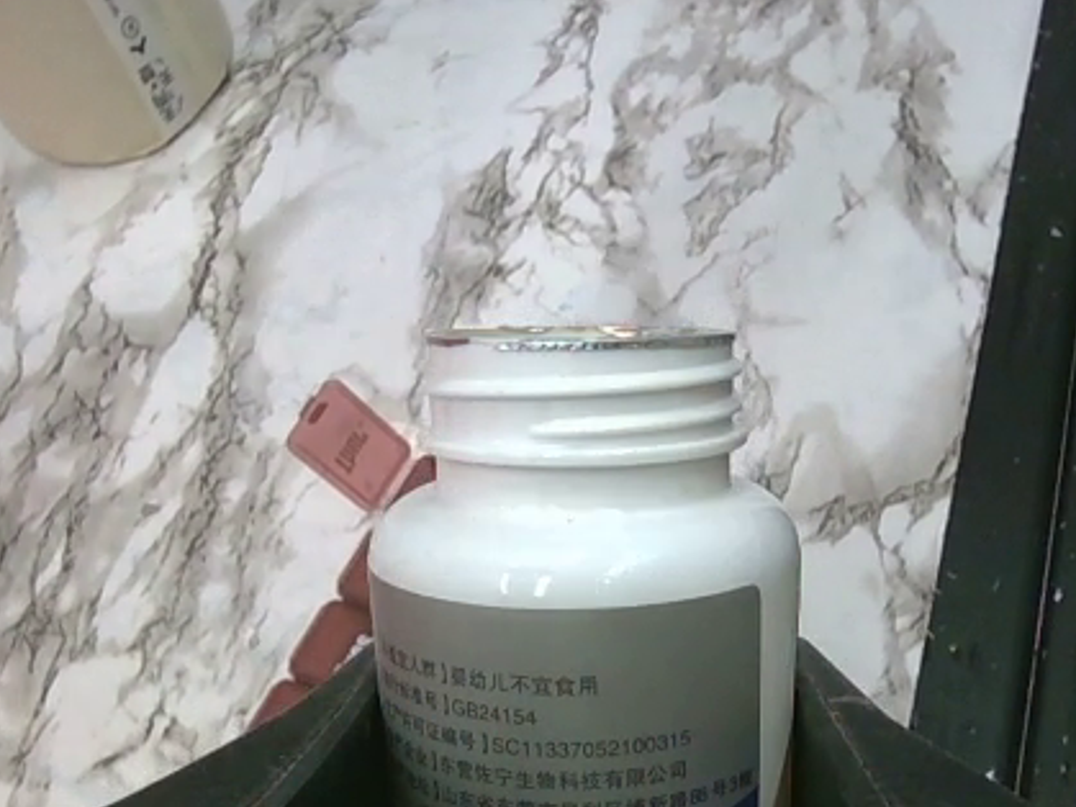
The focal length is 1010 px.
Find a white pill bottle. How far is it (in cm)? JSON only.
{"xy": [589, 589], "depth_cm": 9.6}
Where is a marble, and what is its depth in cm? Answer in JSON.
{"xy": [581, 114], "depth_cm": 43.5}
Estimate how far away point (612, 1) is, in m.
0.466
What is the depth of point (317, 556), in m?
0.348
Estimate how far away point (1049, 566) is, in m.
0.333
